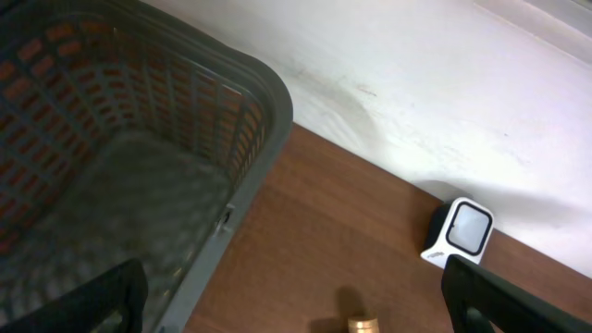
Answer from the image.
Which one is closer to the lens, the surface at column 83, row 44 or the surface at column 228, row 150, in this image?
the surface at column 83, row 44

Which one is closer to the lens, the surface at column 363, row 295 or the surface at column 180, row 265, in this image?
the surface at column 180, row 265

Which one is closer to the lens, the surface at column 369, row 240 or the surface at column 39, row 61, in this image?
the surface at column 39, row 61

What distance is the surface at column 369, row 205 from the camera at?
60.8 centimeters

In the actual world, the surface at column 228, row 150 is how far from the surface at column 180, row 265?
19.1 centimeters

